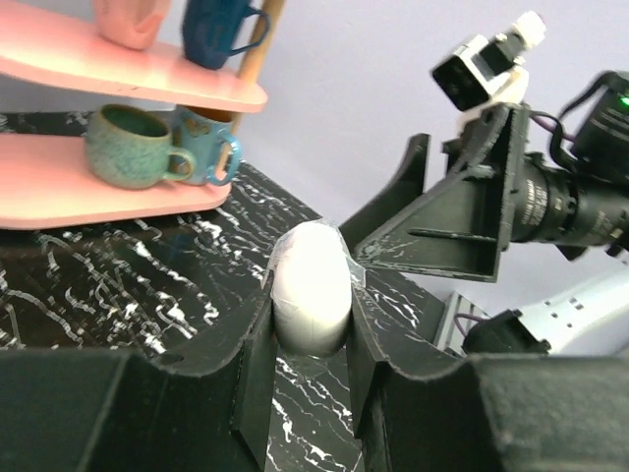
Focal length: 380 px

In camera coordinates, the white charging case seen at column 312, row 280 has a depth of 110 millimetres.
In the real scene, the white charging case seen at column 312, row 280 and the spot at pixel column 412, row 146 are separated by 233 millimetres, point to point.
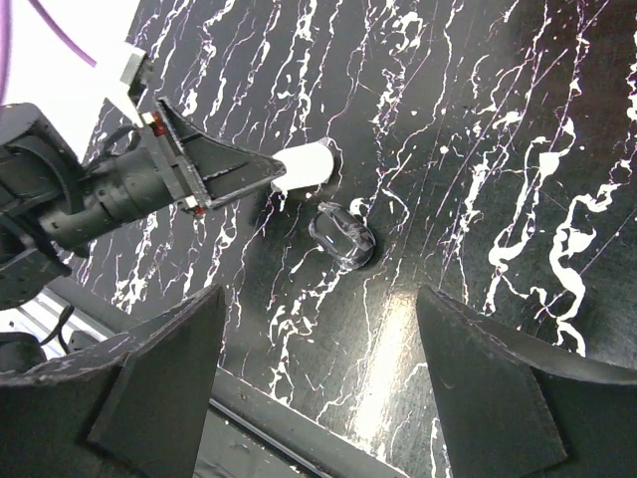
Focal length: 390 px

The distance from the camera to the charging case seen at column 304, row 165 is 369 millimetres.
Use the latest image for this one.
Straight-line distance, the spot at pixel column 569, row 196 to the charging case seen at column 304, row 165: 217 millimetres.
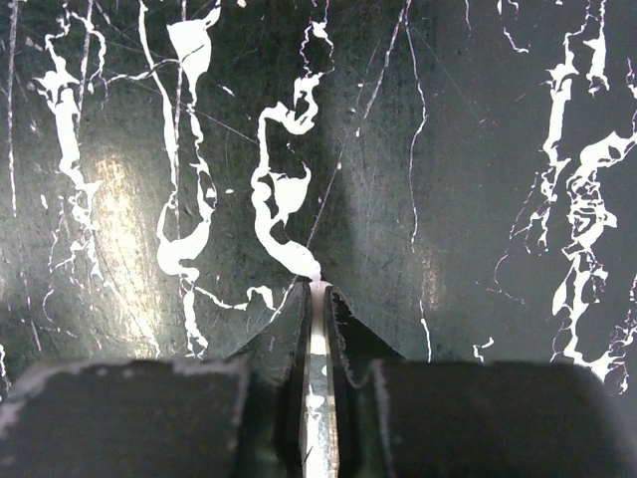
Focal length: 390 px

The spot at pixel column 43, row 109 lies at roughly 134 millimetres from the camera.
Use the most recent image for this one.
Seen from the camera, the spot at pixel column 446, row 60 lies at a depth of 149 millimetres.
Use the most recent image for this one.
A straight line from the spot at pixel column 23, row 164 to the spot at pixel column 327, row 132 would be 110 millimetres long.
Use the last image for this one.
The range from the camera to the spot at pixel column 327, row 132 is 150 millimetres.
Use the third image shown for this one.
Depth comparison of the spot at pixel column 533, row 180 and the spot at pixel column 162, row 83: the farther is the spot at pixel column 533, row 180.
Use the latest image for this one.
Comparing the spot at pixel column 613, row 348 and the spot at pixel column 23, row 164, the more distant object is the spot at pixel column 613, row 348.
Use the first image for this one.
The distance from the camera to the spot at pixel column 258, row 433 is 74 millimetres.
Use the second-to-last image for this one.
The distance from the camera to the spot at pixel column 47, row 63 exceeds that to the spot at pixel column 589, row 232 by 348 millimetres.
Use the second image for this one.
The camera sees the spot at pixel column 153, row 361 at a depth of 88 millimetres.
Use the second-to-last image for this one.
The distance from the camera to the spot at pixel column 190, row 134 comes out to 334 millimetres.
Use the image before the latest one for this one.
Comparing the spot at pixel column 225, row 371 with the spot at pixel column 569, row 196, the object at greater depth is the spot at pixel column 225, row 371.
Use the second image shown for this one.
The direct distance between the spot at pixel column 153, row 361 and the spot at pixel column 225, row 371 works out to 337 millimetres.
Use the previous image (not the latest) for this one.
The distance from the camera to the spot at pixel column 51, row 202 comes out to 307 millimetres.
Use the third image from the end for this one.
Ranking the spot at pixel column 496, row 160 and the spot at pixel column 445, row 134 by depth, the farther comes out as the spot at pixel column 445, row 134.
